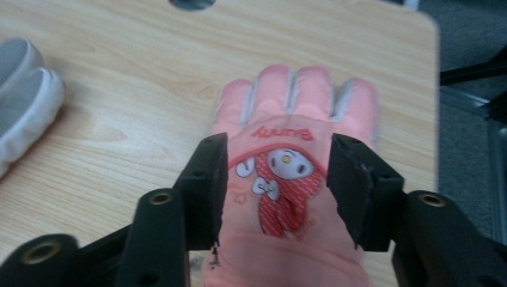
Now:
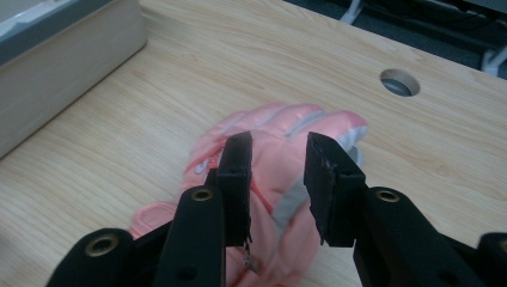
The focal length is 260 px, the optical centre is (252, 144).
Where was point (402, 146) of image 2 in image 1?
[163, 70]
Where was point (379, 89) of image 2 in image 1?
[161, 5]
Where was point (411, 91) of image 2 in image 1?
[203, 4]
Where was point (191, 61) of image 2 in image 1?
out of view
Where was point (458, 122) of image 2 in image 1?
[249, 35]
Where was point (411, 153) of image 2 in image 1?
[173, 77]
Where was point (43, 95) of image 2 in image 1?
out of view
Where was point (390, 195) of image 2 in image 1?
on the gripper
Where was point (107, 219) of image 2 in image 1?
out of view
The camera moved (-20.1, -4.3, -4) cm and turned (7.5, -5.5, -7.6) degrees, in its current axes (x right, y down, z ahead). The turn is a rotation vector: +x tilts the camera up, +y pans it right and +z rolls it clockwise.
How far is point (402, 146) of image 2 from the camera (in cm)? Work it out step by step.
Same point in image 1: (163, 70)
Lens distortion: small
Without the rotation = (163, 70) rotated by (-7.5, 5.5, 7.6) degrees = (200, 98)
Parallax in x = 200 - 402 = -202 px
Pixels from centre = 200 - 252 = -52 px
Depth = (focal length * move right - pixels from centre * move ahead) / parallax = (260 * (-20.1) - (-52) * (-4)) / (-202) = (-5226 - 208) / (-202) = -5434 / (-202) = 26.9 cm
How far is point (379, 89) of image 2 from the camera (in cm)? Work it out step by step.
Same point in image 1: (161, 5)
Lens distortion: small
Without the rotation = (161, 5) rotated by (-7.5, 5.5, 7.6) degrees = (208, 41)
Parallax in x = 208 - 379 = -171 px
Pixels from centre = 208 - 252 = -44 px
Depth = (focal length * move right - pixels from centre * move ahead) / parallax = (260 * (-20.1) - (-44) * (-4)) / (-171) = (-5226 - 176) / (-171) = -5402 / (-171) = 31.6 cm
